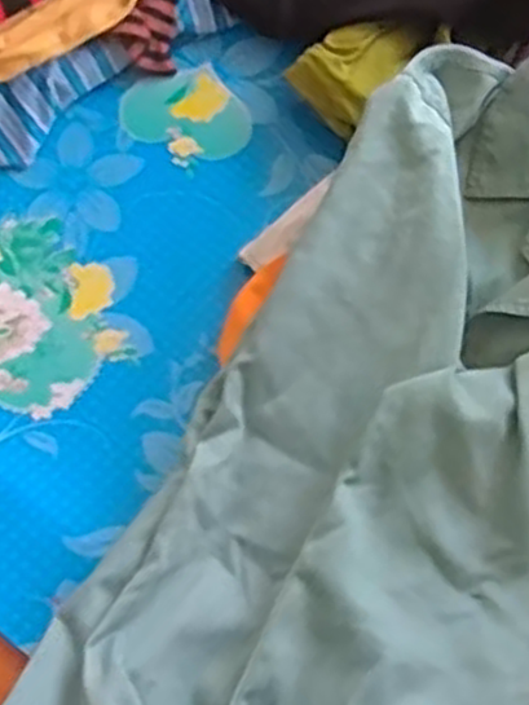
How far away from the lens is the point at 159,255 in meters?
0.749

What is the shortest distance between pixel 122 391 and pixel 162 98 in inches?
10.17

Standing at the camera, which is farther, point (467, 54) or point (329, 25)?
point (329, 25)

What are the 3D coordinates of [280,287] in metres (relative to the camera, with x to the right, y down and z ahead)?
(0.012, -0.046, 0.640)

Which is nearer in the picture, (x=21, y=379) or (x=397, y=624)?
(x=397, y=624)

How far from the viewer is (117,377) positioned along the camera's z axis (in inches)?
28.42

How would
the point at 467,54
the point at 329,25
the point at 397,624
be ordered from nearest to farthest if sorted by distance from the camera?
1. the point at 397,624
2. the point at 467,54
3. the point at 329,25

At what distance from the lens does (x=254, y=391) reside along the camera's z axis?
0.637 metres

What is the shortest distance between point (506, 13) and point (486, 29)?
2.0cm

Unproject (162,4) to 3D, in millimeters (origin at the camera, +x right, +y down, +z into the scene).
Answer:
(-85, -297, 781)

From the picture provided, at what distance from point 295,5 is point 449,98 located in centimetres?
18.9

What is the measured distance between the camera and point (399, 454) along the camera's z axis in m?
0.603

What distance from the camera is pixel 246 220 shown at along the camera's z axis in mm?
749

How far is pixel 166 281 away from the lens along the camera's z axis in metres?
0.740

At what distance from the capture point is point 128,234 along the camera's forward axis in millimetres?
755

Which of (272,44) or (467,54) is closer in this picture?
(467,54)

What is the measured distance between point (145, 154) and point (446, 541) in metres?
0.406

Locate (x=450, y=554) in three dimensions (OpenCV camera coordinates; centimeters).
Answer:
(12.5, 13.4, 60.3)

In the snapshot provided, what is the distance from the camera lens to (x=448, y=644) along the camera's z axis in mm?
581

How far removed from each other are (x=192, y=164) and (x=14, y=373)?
0.218 m

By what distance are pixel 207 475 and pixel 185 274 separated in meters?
0.180

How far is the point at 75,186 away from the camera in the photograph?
2.553 ft

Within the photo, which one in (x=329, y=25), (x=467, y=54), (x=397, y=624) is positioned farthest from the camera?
(x=329, y=25)
